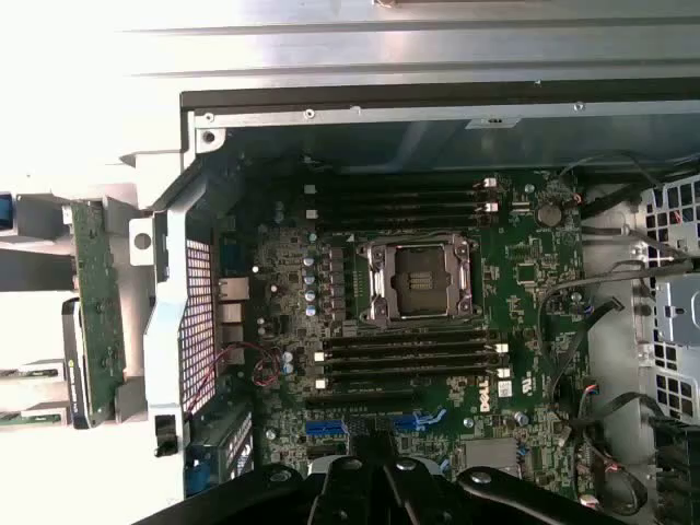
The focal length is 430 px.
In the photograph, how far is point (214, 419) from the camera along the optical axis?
29.0cm

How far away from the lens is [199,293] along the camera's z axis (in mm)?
293

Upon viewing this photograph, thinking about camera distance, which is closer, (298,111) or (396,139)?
(298,111)

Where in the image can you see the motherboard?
(514, 273)

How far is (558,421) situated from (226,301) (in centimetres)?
29.3

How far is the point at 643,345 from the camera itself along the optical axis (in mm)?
380

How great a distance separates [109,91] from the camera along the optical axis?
15.05 inches

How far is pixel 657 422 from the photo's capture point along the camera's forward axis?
1.173ft

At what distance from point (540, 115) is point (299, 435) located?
29.3cm

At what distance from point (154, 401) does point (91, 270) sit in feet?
0.490

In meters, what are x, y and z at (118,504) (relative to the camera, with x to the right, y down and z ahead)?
(-0.198, 0.204, 0.366)

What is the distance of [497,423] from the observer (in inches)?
14.20

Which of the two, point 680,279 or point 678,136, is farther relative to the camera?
point 680,279

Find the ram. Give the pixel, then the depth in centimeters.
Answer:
[98, 312], 31.4 centimeters

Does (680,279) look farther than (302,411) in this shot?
No

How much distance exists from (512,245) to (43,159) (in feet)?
1.371

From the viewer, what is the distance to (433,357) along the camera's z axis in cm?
35.9

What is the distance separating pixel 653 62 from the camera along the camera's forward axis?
1.273 feet

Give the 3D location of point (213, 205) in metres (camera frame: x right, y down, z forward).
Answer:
(-0.086, -0.040, 0.273)
